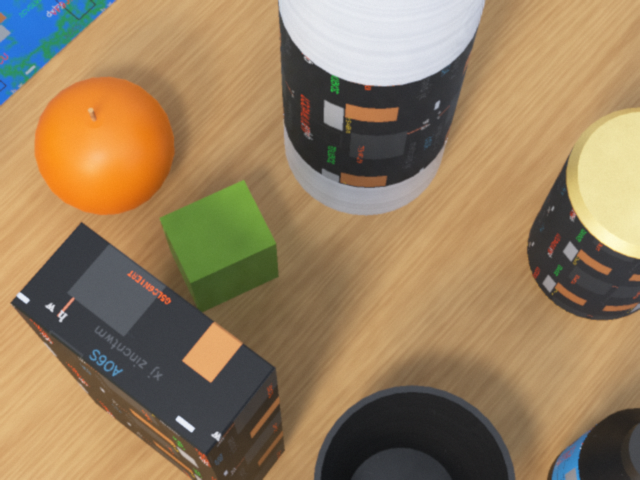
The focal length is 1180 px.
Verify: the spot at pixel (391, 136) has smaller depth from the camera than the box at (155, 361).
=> No.
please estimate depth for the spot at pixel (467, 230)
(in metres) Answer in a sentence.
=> I'd estimate 0.636 m.
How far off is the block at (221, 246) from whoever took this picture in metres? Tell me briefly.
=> Around 0.574 m.
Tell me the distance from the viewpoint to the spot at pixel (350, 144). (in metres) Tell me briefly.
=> 0.552 m from the camera.
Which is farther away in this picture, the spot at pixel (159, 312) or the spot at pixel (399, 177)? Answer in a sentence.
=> That's the spot at pixel (399, 177).
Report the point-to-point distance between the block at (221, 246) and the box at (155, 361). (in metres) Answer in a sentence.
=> The distance is about 0.160 m.
